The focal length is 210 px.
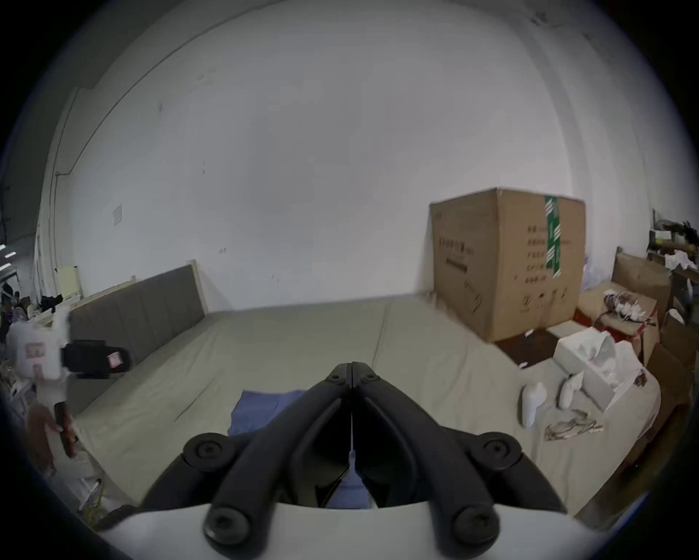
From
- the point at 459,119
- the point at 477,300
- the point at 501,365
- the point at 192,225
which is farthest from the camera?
the point at 192,225

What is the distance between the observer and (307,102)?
904 mm

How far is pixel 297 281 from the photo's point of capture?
117.3 centimetres

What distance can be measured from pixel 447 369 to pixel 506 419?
0.23 meters

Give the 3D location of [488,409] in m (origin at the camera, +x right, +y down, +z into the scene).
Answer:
(0.314, 0.291, 0.340)

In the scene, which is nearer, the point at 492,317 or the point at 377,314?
the point at 492,317

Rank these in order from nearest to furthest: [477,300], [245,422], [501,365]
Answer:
[245,422], [501,365], [477,300]

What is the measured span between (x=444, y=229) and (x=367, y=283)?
50.9 cm

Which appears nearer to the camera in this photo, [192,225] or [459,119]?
[459,119]

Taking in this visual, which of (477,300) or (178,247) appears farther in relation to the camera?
(178,247)

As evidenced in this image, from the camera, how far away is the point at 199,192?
103.8cm

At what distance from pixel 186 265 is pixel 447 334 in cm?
149.5

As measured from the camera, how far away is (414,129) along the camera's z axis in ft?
3.06

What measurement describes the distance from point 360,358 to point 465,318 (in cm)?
46.6

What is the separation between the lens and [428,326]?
76.7 centimetres

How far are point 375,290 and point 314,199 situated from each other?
61.3cm

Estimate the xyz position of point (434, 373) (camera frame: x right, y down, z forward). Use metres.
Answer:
(0.234, 0.257, 0.503)

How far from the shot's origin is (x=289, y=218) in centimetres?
108.9

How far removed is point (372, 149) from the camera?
981 mm

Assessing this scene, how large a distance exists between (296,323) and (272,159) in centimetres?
91.1

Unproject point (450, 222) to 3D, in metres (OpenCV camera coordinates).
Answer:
(0.453, -0.260, 0.838)

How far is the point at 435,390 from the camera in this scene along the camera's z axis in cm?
44.5

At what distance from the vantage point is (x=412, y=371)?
53.2 centimetres
